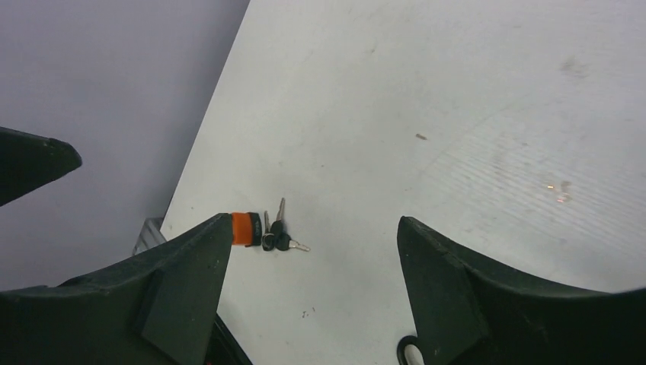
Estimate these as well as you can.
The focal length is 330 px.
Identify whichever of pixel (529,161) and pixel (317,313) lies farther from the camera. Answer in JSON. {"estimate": "pixel (317,313)"}
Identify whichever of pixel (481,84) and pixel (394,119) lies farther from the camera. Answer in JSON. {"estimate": "pixel (394,119)"}
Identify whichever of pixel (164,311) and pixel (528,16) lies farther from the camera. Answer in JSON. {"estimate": "pixel (528,16)"}
